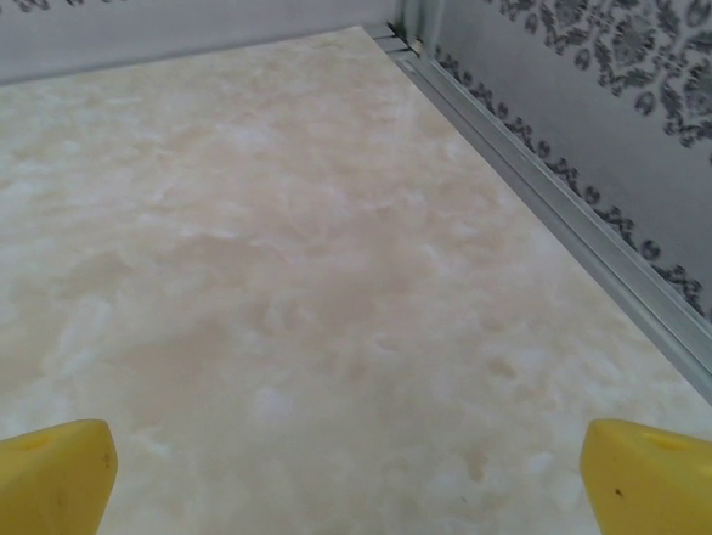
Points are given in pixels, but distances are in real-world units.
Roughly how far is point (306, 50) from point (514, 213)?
23.6 centimetres

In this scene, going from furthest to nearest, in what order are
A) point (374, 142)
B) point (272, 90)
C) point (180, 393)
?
point (272, 90) → point (374, 142) → point (180, 393)

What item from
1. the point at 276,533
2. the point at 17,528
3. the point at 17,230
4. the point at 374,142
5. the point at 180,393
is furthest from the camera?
the point at 374,142

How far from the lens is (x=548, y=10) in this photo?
381mm

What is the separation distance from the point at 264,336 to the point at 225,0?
31.0cm

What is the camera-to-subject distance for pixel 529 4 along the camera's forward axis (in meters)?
0.397

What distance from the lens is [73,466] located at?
0.263ft

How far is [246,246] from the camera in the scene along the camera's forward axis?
0.269 m

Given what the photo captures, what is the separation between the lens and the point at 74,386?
21.0cm

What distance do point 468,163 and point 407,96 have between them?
8.6 cm

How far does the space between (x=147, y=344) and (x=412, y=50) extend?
35.8cm

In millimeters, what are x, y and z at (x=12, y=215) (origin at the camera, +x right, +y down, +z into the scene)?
(-196, -29, 266)

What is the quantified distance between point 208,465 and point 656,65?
35.1 centimetres

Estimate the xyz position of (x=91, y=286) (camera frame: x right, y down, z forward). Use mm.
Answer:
(-137, 10, 243)

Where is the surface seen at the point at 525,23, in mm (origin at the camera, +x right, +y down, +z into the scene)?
(145, -208, 405)

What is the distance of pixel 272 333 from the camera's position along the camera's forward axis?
235mm

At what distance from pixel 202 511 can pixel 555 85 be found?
390mm

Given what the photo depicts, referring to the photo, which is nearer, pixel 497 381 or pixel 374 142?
pixel 497 381

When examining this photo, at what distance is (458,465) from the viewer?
8.00 inches

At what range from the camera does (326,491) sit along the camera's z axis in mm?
192

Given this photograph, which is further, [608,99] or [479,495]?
[608,99]

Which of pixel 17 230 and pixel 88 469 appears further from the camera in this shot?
pixel 17 230

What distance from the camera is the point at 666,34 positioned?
298mm
